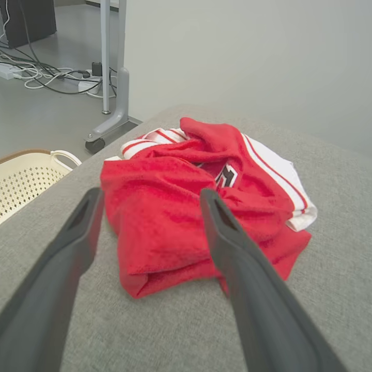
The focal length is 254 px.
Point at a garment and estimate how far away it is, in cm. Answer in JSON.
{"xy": [165, 217], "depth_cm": 16.1}
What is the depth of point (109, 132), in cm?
94.1
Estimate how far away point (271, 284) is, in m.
0.063
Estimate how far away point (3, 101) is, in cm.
111.0
